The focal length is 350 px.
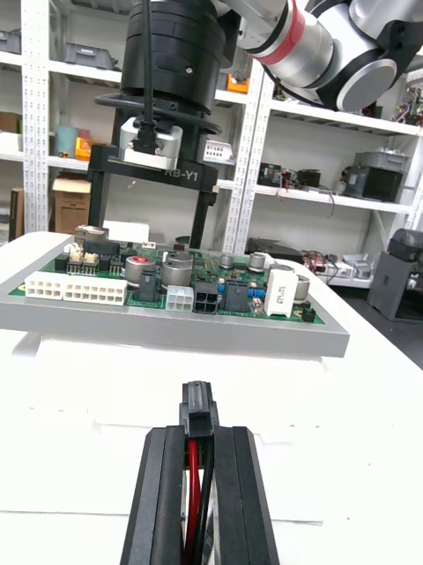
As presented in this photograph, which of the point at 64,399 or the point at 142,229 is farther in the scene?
the point at 142,229

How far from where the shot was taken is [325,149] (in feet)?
9.193

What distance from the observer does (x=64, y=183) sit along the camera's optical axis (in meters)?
2.260

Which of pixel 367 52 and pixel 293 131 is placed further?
pixel 293 131

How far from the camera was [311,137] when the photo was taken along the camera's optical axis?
2760mm

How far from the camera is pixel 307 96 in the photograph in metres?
0.444

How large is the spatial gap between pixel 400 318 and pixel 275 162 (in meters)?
1.511

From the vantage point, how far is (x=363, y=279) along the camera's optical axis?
8.853 ft

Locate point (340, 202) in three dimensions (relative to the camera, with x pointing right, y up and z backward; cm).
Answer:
(97.2, 57.9, -253.9)

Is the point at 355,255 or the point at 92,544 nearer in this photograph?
the point at 92,544

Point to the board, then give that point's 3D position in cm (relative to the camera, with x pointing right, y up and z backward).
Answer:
(177, 291), at (-1.8, -0.6, -19.8)

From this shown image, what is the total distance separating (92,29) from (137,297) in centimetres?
292.7

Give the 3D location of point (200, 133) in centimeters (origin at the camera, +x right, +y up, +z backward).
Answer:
(-0.7, 12.7, -29.8)

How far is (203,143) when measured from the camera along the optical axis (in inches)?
12.32

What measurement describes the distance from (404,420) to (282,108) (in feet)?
7.837

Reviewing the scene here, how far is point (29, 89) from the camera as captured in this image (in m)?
2.068

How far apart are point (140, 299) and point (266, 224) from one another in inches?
106.71

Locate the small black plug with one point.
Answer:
(196, 409)

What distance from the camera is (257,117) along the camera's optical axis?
226.1cm
